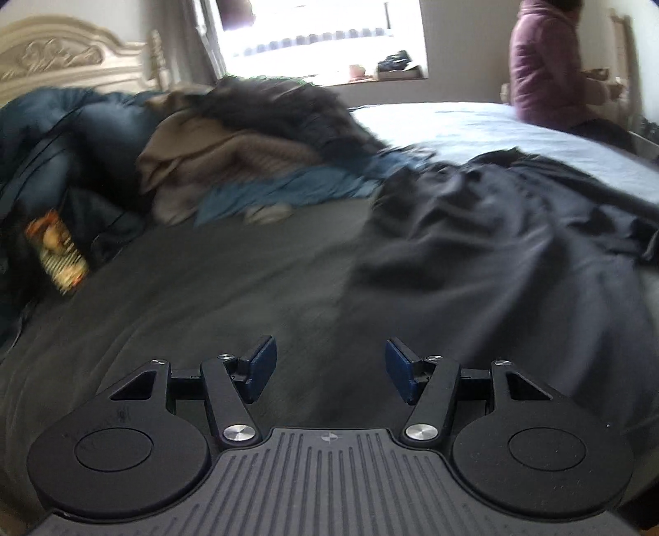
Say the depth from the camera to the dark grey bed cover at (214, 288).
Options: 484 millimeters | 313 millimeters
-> 313 millimeters
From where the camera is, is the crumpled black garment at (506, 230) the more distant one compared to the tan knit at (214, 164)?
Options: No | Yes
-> No
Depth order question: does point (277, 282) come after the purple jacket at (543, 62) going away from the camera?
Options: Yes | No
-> No
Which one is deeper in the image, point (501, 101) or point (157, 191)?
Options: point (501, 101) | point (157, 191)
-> point (501, 101)
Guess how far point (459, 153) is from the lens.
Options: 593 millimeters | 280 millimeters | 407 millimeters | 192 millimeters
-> 593 millimeters
